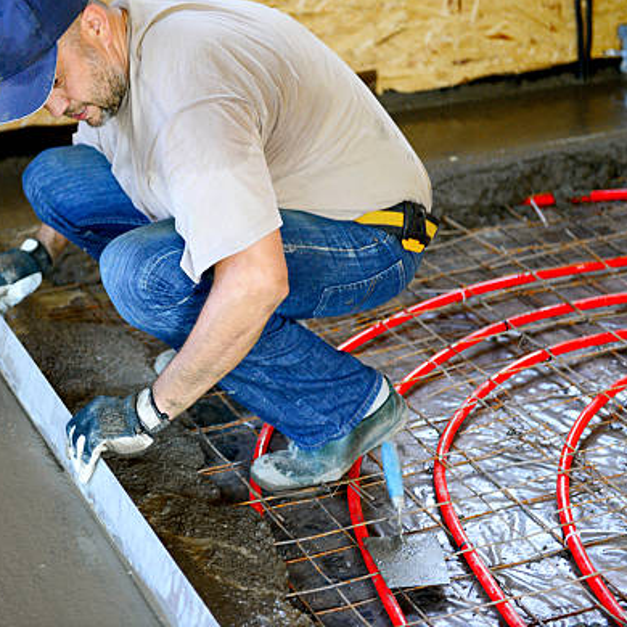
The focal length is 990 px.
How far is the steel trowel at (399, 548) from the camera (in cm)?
212.5
